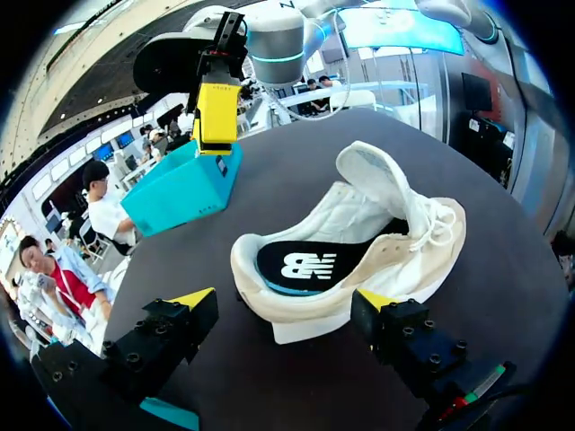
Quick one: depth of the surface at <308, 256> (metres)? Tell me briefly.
Roughly 0.168 meters.
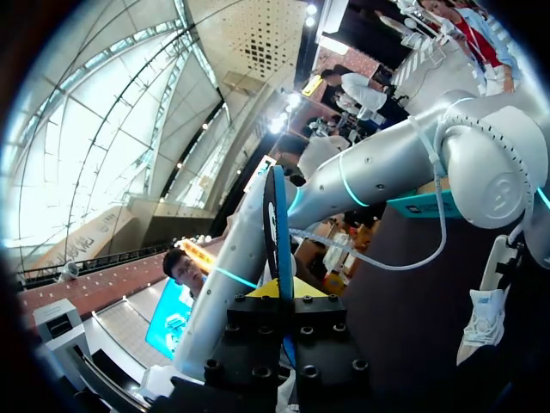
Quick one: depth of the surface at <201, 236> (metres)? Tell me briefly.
Roughly 7.135 meters.
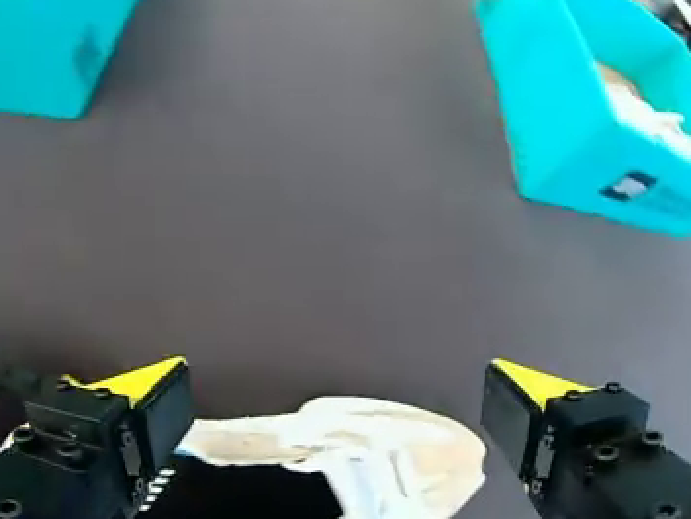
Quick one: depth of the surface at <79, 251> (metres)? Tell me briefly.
Roughly 0.254 meters.
